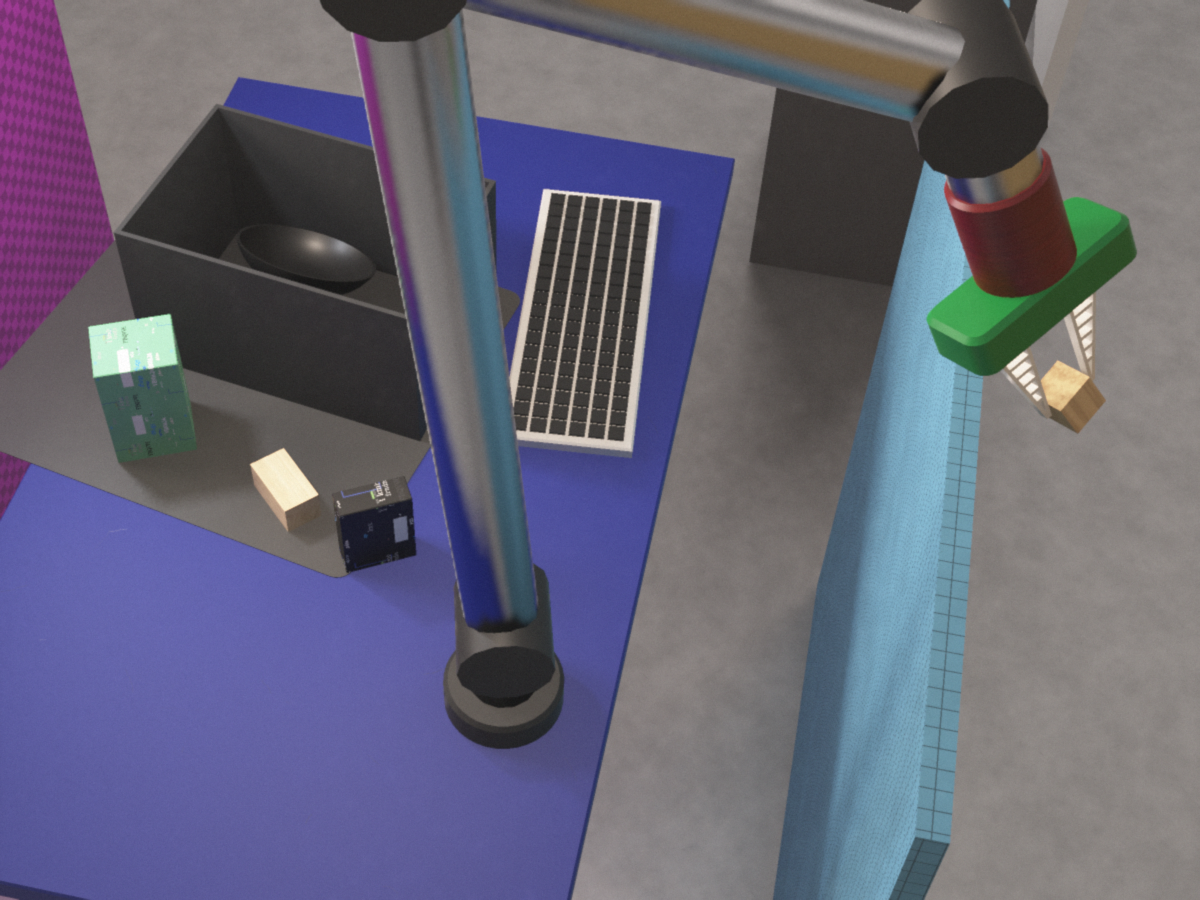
Input: Find the distance between the cube @ (1071,396) and the camera. Report lengths in m.
Output: approximately 1.16m
Input: Please give distance of the box @ (142,388) from the cube @ (1071,396). Report lengths in m.
Output: approximately 0.83m
Input: Checking: how far is point (1148,687) from the keyboard @ (584,323) (m)?
Output: approximately 1.18m
Input: Please report the distance between the lens and point (468,201). Report lengths in m.
Output: approximately 0.96m
Input: Give the depth of the box @ (142,388) relative to the camera. Report lengths in m.
Output: approximately 1.52m
Input: Say whether the block @ (286,490) is located less than 3m from the camera that shot this. Reply YES or NO.
Output: YES
Input: In this picture, how far from the camera is the keyboard @ (584,323) (m)?
Output: approximately 1.71m
